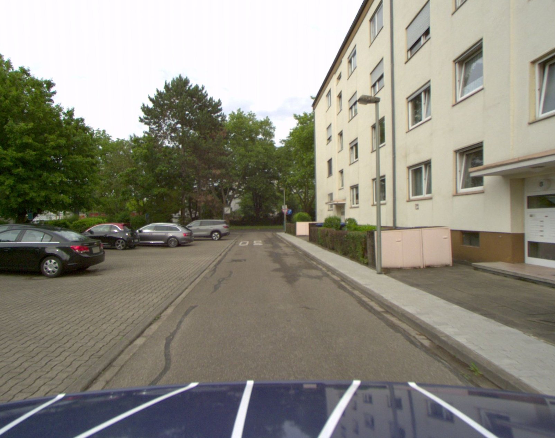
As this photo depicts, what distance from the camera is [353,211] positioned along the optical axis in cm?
2036

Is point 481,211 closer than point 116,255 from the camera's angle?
Yes

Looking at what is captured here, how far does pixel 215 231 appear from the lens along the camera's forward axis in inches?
955

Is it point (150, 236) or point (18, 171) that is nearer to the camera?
point (18, 171)

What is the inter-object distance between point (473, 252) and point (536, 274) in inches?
75.0

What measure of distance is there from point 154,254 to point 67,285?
726 centimetres

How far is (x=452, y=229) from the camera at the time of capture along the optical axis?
34.0 ft

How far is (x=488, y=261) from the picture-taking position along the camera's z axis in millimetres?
8836

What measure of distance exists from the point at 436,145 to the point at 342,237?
438cm

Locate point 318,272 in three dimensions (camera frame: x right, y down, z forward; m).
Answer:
(1.16, 1.65, 9.74)

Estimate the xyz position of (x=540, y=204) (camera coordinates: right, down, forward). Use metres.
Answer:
(6.16, -0.33, 8.08)

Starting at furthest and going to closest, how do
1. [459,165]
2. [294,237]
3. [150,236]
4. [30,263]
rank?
[294,237] > [150,236] > [459,165] > [30,263]

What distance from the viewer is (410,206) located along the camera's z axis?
42.4ft

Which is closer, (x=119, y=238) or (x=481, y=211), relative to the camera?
(x=481, y=211)

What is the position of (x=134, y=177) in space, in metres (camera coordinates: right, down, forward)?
(-12.62, -3.61, 26.42)

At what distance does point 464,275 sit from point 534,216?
2.00 metres

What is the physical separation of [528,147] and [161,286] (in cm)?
922

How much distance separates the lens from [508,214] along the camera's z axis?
815 cm

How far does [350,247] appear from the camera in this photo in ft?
35.9

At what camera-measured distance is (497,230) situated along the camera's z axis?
851cm

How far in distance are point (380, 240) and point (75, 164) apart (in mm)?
16978

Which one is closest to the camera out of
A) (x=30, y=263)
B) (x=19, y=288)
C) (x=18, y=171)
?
(x=19, y=288)

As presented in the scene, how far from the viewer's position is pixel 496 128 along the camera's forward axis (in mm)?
8495
